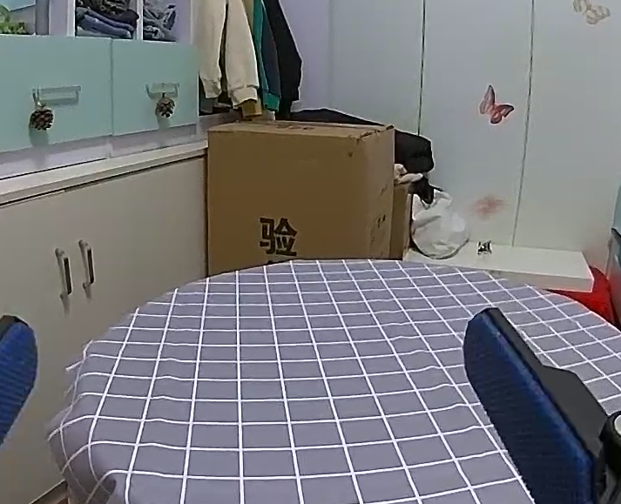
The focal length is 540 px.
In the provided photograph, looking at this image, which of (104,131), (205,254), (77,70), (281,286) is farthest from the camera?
(205,254)

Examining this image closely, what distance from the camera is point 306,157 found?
1333 millimetres

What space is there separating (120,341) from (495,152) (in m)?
1.631

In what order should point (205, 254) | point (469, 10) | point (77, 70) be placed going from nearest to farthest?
point (77, 70) → point (205, 254) → point (469, 10)

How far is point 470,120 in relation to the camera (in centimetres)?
183.8

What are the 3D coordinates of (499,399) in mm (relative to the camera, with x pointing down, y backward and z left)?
(31, -102, -38)

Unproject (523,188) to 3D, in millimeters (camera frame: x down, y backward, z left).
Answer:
(-207, -1842, -776)

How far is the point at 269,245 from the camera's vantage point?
1.436 m

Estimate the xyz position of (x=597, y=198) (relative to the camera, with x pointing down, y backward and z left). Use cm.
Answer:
(-15.2, -175.4, -104.6)

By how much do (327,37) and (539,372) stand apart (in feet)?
6.338

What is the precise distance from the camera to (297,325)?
1.956 feet

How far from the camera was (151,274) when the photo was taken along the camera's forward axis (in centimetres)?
131.2

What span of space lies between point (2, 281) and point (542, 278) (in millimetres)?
1494

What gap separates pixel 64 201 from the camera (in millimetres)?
993

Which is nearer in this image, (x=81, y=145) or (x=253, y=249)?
(x=81, y=145)

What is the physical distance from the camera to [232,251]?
1480 mm

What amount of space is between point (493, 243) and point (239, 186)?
1.022 m

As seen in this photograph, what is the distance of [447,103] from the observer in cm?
184.5

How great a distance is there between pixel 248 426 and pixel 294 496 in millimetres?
89

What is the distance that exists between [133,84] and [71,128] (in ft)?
0.775

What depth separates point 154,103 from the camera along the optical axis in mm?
1344
